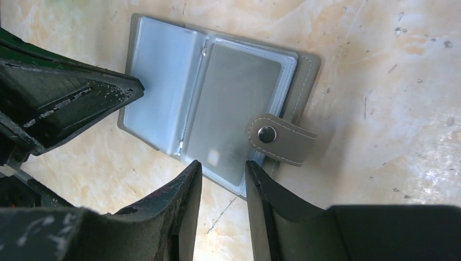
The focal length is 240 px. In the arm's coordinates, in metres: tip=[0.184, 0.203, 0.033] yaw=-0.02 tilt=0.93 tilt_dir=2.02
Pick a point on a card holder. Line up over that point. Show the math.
Card holder: pixel (219, 79)
Going straight down, the gripper lands at: (238, 159)
Error right in the image: about -0.013 m
Error up in the image: about 0.056 m
Image right, in the arm's axes = (cos(yaw), sin(yaw)) = (cos(-0.02), sin(-0.02)) = (1.000, -0.020)
Image up, in the arm's axes = (-sin(yaw), cos(yaw)) = (0.020, 1.000)
Move = error right * image right + error up * image up = -0.013 * (1.000, -0.020) + 0.056 * (0.020, 1.000) = (-0.012, 0.056) m
Target = tip + move = (0.184, 0.203) + (-0.012, 0.056) = (0.172, 0.259) m
Distance to move = sqrt((-0.012)^2 + 0.056^2) = 0.057 m
Already lined up (within 0.02 m)? 0.057 >= 0.02, so no
